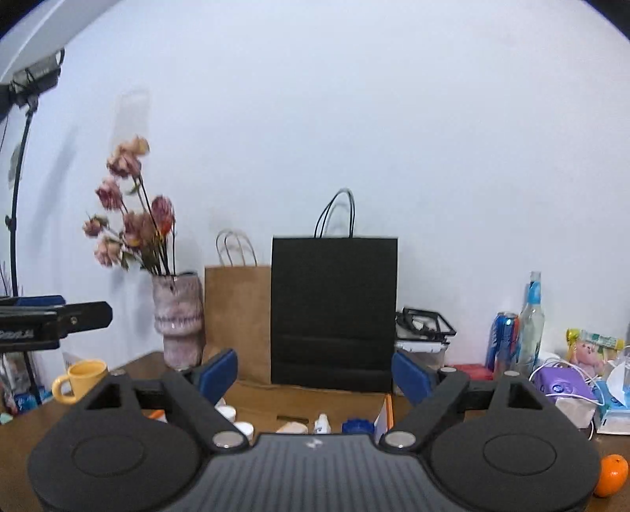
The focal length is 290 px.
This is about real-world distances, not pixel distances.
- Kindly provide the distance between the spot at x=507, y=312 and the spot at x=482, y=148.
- 38.7 centimeters
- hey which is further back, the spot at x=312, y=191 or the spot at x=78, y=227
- The spot at x=78, y=227
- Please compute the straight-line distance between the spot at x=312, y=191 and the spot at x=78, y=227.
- 97.2 centimeters
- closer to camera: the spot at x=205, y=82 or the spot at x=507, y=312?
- The spot at x=507, y=312
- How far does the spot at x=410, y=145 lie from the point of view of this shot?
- 59.1 centimeters
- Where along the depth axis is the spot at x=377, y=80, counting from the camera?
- 58.3 centimeters
